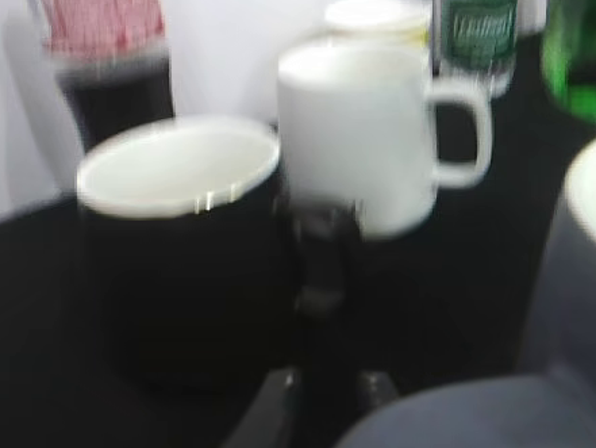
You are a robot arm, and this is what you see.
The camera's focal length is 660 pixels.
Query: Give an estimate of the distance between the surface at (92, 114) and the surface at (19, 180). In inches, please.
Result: 4.2
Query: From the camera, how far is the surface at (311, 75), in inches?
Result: 14.8
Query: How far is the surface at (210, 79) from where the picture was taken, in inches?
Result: 18.5
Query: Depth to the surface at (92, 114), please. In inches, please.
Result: 13.2
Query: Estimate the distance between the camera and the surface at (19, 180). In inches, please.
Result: 16.2
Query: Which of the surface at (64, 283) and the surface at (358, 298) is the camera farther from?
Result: surface at (64, 283)
